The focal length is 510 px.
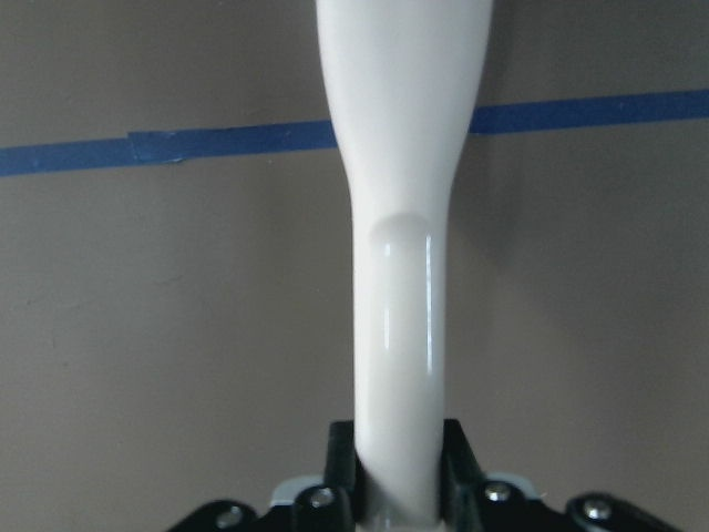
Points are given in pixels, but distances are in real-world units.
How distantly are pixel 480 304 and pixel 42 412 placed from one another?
0.642 ft

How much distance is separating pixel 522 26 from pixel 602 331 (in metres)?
0.127

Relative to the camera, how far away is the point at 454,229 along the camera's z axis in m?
0.194

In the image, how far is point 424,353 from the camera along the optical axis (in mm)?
119

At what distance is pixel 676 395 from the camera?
230 millimetres

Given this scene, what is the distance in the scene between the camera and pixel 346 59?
0.105 meters

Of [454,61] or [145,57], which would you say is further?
[145,57]

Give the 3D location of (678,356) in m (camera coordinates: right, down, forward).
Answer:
(0.138, 0.041, 0.222)

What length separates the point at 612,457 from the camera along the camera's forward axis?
244mm

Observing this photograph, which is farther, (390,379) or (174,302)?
(174,302)

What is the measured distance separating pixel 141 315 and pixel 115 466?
84 millimetres

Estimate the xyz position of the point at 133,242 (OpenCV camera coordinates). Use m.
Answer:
(-0.086, -0.008, 0.193)

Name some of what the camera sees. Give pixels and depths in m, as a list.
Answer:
- white brush handle (404, 221): 0.111 m

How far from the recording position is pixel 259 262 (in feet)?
0.649

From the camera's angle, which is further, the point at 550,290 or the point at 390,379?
the point at 550,290

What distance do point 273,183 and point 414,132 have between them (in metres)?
0.090

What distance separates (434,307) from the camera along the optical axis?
0.119 m

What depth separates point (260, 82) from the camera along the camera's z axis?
171mm
